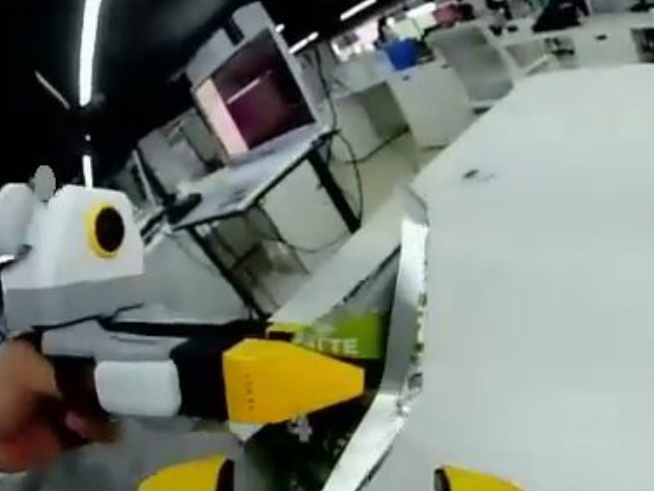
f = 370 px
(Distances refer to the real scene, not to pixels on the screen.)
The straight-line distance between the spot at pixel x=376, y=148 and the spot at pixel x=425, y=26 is 2.64m.
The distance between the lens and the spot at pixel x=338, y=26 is 4.80m.
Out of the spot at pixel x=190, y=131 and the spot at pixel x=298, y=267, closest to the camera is the spot at pixel x=298, y=267.
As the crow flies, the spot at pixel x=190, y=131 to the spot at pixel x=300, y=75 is 4.79m.
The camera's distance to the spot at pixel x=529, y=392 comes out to 0.20m.
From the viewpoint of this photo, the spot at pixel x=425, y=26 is 4.65m away.
